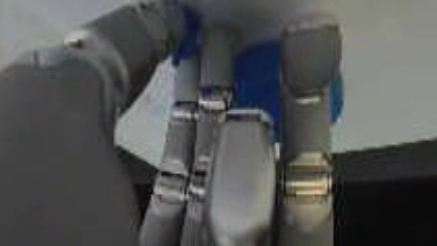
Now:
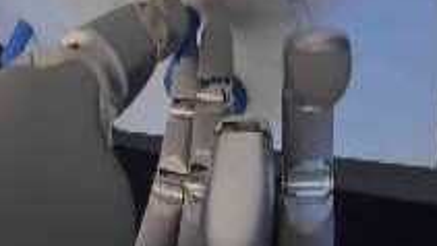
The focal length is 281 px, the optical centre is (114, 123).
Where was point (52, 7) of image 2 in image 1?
[64, 27]
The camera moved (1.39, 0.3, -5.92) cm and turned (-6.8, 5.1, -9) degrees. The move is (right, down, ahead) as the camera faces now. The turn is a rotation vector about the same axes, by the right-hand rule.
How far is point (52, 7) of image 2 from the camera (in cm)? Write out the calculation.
In image 1: (64, 27)
Lens distortion: too large to triangulate
Estimated depth ≈ 21.8 cm
